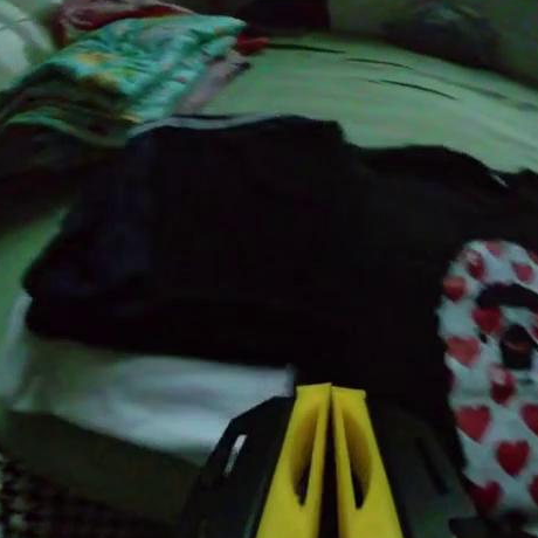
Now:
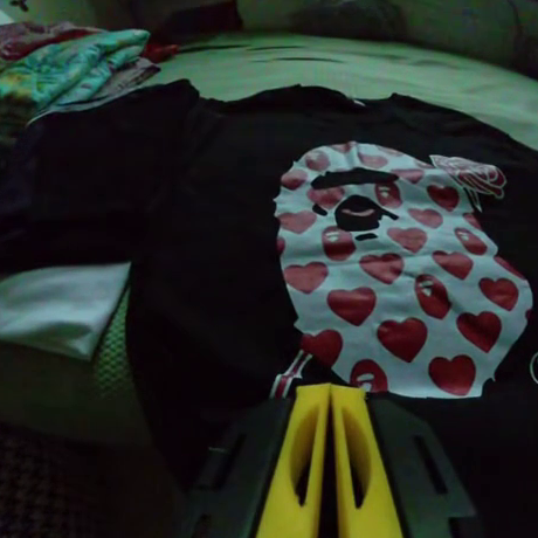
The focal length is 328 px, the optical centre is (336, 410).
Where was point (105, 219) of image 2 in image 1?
[260, 309]
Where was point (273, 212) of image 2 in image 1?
[436, 329]
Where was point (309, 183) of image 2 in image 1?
[472, 296]
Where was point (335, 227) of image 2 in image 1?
[500, 365]
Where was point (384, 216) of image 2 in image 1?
[536, 352]
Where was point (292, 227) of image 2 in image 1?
[459, 356]
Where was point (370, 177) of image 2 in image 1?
[524, 298]
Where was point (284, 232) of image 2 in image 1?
[451, 360]
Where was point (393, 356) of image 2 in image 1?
[537, 507]
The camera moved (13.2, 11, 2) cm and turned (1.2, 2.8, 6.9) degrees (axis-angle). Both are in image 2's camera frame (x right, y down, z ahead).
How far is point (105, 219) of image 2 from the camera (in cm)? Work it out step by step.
Same point in image 1: (260, 309)
Lens distortion: too large to triangulate
Depth ≈ 23.0 cm
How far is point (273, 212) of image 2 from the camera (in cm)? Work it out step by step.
Same point in image 1: (436, 329)
Lens distortion: too large to triangulate
Depth ≈ 27.4 cm
